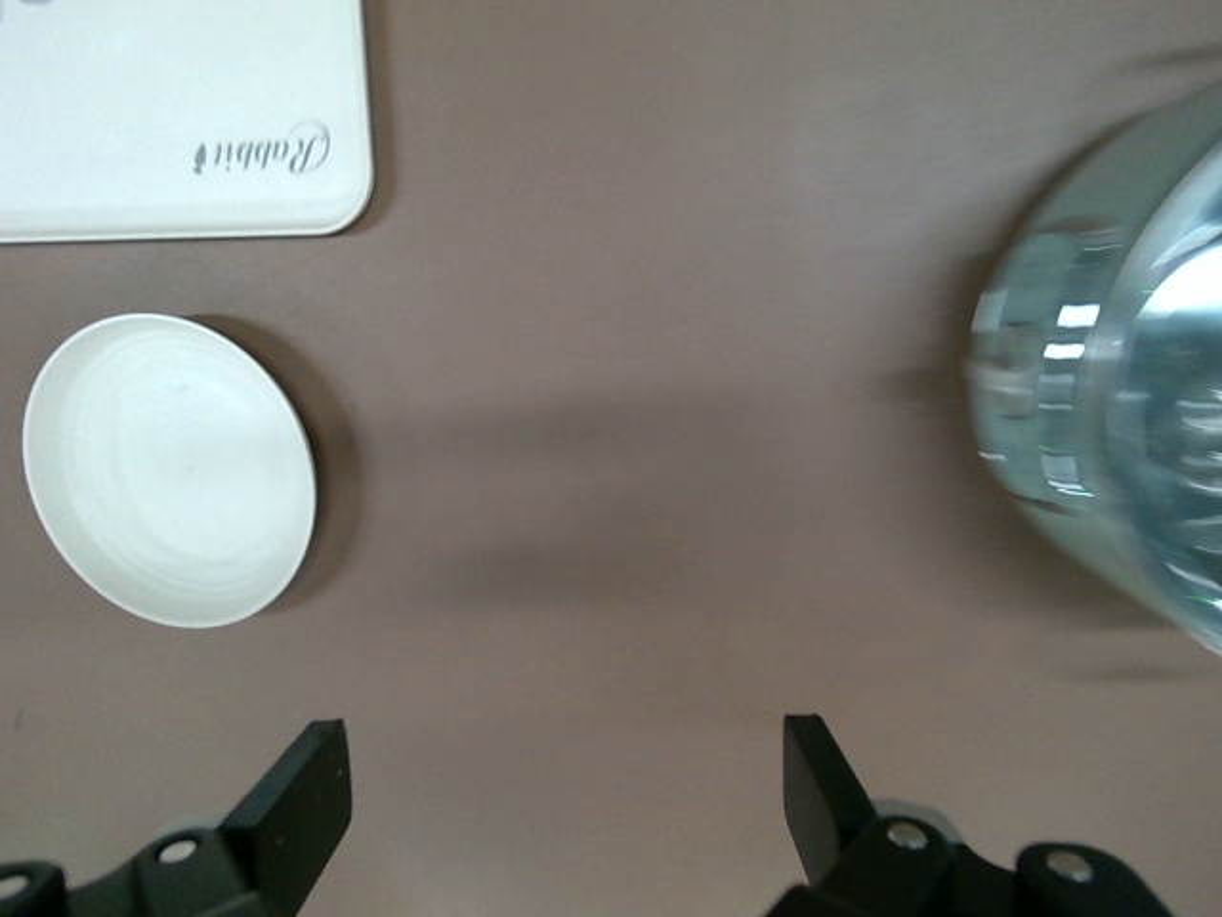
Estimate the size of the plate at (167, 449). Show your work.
True size ≈ 20.1 cm
Opposite edges: (54, 354), (285, 585)
Size in pixels = √((285 − 54)² + (585 − 354)²) = 327 px
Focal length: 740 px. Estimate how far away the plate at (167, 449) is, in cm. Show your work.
Depth = focal length × true size ÷ size in pixels = 740 × 20.1 ÷ 327 = 45.5 cm
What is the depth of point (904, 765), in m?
0.443
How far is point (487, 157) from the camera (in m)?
0.404
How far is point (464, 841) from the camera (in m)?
0.504
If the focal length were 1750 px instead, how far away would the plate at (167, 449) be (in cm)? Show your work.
Depth = focal length × true size ÷ size in pixels = 1750 × 20.1 ÷ 327 = 107.6 cm
